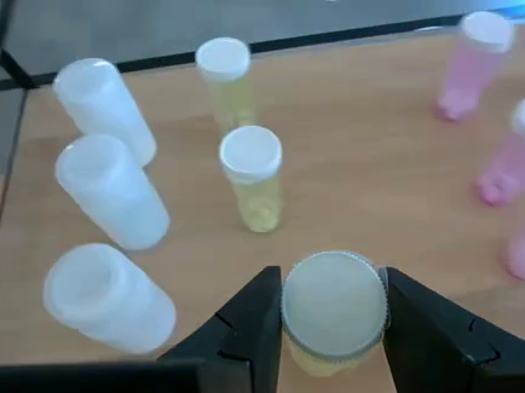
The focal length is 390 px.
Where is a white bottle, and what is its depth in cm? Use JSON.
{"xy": [104, 300], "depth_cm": 14.0}
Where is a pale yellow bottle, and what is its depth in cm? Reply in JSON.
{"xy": [249, 149], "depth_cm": 17.2}
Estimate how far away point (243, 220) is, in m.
0.224
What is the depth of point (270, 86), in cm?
27.2
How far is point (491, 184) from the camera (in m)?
0.221
